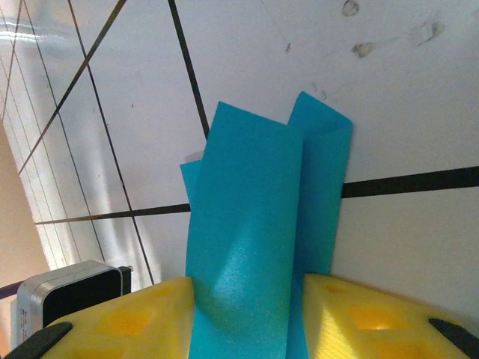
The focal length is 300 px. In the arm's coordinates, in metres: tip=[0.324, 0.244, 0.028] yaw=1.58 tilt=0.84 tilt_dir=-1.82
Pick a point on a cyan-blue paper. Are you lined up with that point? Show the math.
Cyan-blue paper: at (240, 252)
Spot straight below the gripper: (245, 291)
Gap right in the image ≈ 0.003 m
Gap up in the image ≈ 0.018 m
Image right, in the arm's axes = (cos(yaw), sin(yaw)) = (cos(1.58), sin(1.58)) = (-0.009, 1.000)
Image up, in the arm's axes = (-sin(yaw), cos(yaw)) = (-1.000, -0.009)
Move = gap right · image right + gap up · image up = 0.003 · (-0.009, 1.000) + 0.018 · (-1.000, -0.009) = (-0.018, 0.003) m
Target = tip + move = (0.324, 0.244) + (-0.018, 0.003) = (0.306, 0.247) m
Distance to move = √((-0.018)² + 0.003²) = 0.018 m
Lined up (within 0.02 m)? 0.018 < 0.02, so yes
